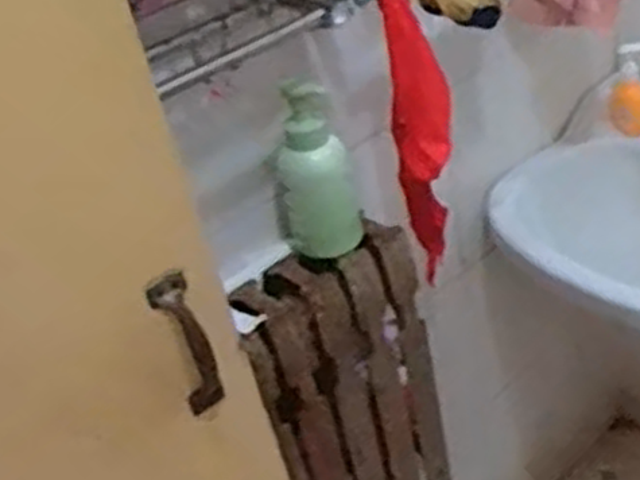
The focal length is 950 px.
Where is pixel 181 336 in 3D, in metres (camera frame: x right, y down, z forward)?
(-0.108, 0.077, 0.785)

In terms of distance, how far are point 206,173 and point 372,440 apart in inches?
15.93

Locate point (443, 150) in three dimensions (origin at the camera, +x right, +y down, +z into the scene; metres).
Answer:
(0.139, -0.101, 1.062)

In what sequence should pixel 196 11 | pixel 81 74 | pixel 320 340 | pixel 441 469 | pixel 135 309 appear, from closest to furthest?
pixel 81 74
pixel 135 309
pixel 196 11
pixel 320 340
pixel 441 469

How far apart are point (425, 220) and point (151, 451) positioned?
1.657ft

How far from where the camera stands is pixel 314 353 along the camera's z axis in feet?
3.502

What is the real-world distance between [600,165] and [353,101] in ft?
1.464

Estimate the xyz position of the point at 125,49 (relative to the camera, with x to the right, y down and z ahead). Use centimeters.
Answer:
(-12.7, -12.8, 67.2)

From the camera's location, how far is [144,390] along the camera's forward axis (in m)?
0.790

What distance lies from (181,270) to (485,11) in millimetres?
525

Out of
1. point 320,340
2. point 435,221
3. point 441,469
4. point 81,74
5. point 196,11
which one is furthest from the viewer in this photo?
point 441,469

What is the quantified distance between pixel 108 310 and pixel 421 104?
43.9 cm

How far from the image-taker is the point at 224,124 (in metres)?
1.049

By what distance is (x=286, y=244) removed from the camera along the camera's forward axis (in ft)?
3.683

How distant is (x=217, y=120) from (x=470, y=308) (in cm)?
57.8

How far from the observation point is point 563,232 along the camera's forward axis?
1.403 m

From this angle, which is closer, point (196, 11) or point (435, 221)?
point (196, 11)

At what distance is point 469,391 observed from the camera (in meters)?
1.546

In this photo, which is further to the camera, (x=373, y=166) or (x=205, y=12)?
(x=373, y=166)

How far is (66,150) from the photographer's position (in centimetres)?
69.4

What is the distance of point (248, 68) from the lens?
1.032m

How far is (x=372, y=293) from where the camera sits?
108.9 cm

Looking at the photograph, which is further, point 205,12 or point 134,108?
point 205,12
